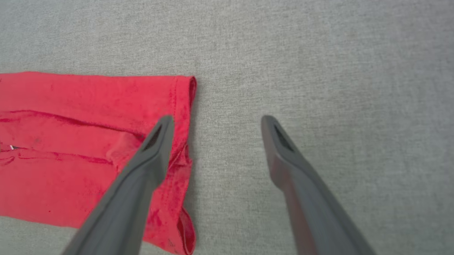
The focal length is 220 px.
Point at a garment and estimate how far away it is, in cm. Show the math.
Pixel: (36, 134)
Edges: (59, 225), (63, 75)
Size in pixels = sqrt((63 - 59)**2 + (225 - 75)**2) = 150 px
Actual size ~ 14.3 cm
Distance from the camera = focal length * actual size / size in pixels = 220 * 14.3 / 150 = 21.0 cm
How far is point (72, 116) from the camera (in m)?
0.20
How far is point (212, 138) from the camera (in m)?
0.17
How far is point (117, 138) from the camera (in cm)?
18.2
